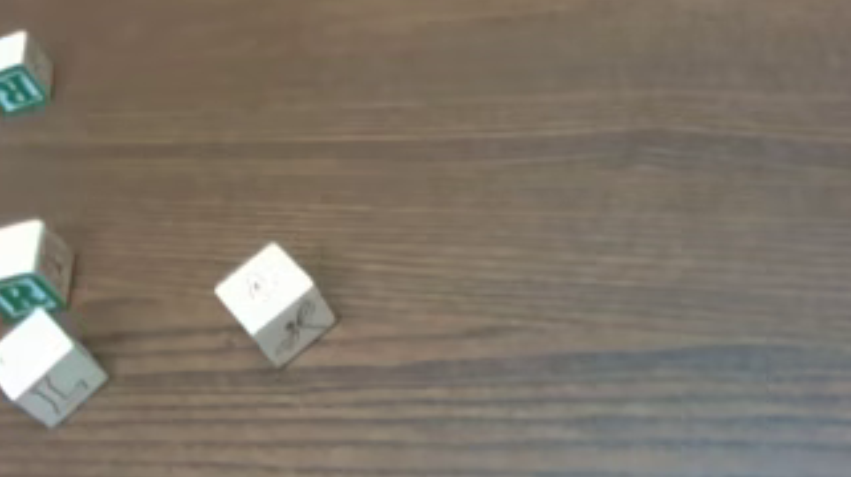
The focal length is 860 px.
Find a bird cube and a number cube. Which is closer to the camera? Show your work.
Bird cube: at (271, 295), depth ≈ 32.6 cm
Number cube: at (22, 271), depth ≈ 36.9 cm
Comparison: 32.6 < 36.9
Answer: bird cube
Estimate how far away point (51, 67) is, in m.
0.513
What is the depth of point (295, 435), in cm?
32.3
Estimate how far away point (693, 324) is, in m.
0.308
